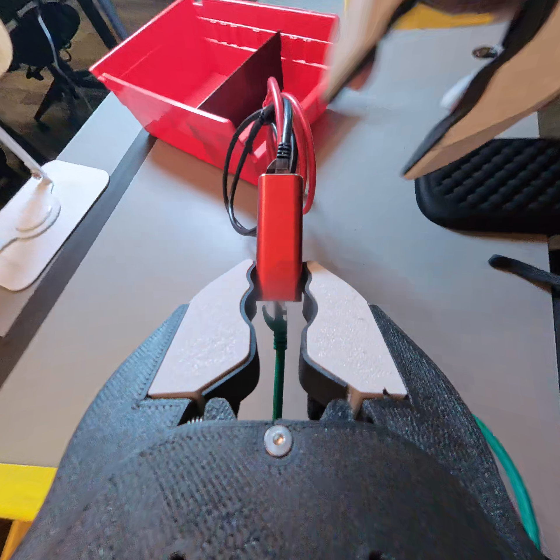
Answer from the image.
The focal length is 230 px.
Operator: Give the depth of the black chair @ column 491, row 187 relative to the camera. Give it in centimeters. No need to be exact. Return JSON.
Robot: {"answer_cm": 26}
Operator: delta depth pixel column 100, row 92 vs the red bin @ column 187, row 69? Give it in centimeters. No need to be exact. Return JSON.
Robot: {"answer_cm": 143}
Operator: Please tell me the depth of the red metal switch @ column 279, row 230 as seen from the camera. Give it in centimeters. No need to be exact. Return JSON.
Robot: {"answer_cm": 11}
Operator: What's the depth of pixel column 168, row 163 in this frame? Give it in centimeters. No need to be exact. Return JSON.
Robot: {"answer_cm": 39}
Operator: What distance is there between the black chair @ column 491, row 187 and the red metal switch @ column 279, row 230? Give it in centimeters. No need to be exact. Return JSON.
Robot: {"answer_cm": 29}
